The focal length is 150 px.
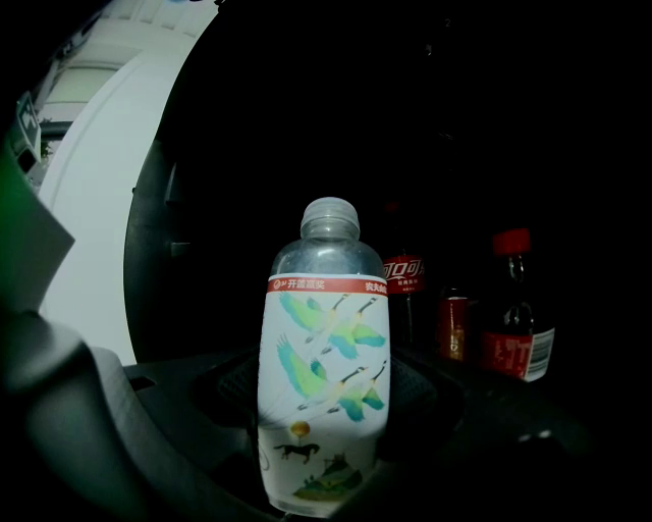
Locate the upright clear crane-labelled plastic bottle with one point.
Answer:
[324,348]

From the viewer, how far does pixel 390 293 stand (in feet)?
0.583

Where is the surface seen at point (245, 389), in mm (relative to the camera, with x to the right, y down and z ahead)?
(-38, 60, 54)

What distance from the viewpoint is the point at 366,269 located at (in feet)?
0.214

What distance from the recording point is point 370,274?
0.212 feet

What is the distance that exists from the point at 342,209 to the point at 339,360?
0.078 metres

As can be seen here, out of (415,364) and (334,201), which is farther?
(334,201)

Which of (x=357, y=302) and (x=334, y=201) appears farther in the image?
(x=334, y=201)

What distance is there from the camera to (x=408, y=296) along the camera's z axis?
6.42 inches

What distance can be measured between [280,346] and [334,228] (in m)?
0.063

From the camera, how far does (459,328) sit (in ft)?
0.379

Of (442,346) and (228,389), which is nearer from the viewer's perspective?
(228,389)

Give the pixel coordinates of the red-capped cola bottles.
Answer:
(514, 316)

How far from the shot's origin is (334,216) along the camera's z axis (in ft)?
0.284

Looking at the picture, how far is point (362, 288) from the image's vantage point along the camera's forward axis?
0.060 meters

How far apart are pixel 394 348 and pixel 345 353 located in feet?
0.105

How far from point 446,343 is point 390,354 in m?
0.118

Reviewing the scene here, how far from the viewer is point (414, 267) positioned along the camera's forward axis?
0.533 feet

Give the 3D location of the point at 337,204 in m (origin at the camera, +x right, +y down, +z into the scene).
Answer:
(0.007, -0.035, 0.090)
